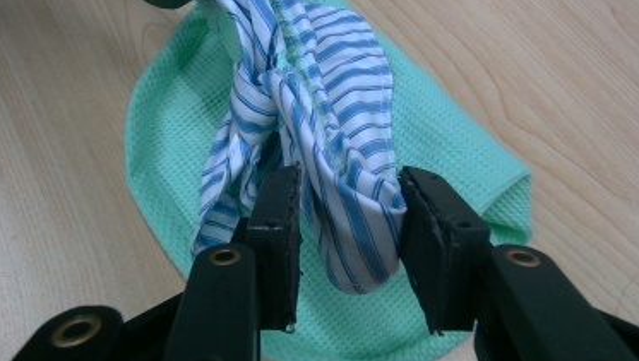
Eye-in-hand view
> Report the point-to-point distance between the point at [542, 35] and the point at [189, 201]. Give it in inches.
8.2
> Report the point-to-point distance between the point at [120, 286] and the point at [64, 308]. Give it in inches.
0.8
> Report the point-to-point distance between the point at [245, 55] and the point at [47, 12]. Give it in inches.
6.2
> What depth would a depth sensor at the camera report for the point at [542, 35] (inches)?
8.1
> How far is the point at [47, 12] from where the picture was taken (inches)?
7.4
